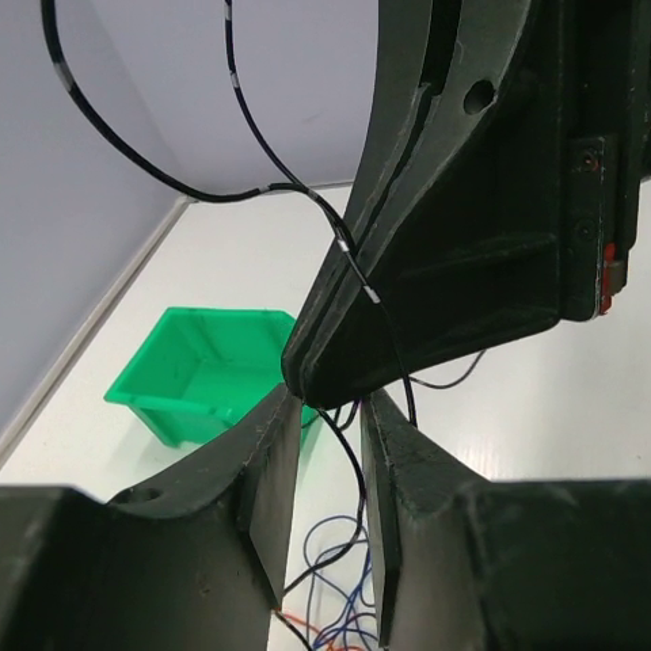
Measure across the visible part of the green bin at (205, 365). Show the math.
Real span ≈ 14.8 cm
Edge pixels: (157, 438), (248, 311)
Span in the image = √((248 - 157)² + (438 - 311)²) = 156 px
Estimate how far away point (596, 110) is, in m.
0.140
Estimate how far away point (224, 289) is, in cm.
68.5
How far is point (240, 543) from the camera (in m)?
0.080
